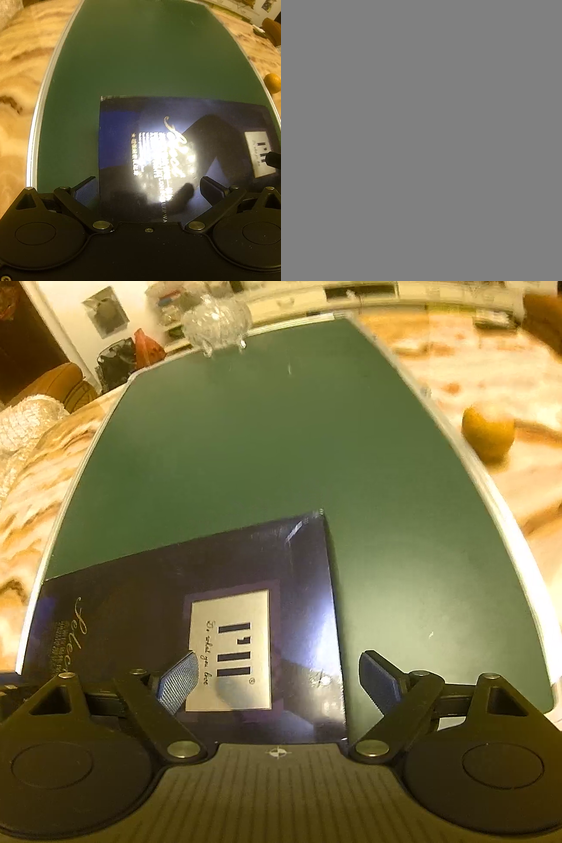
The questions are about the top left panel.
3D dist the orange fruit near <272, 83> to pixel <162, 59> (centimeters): 33.9
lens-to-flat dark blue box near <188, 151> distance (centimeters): 16.2
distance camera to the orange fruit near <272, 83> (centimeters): 33.3
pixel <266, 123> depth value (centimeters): 17.6
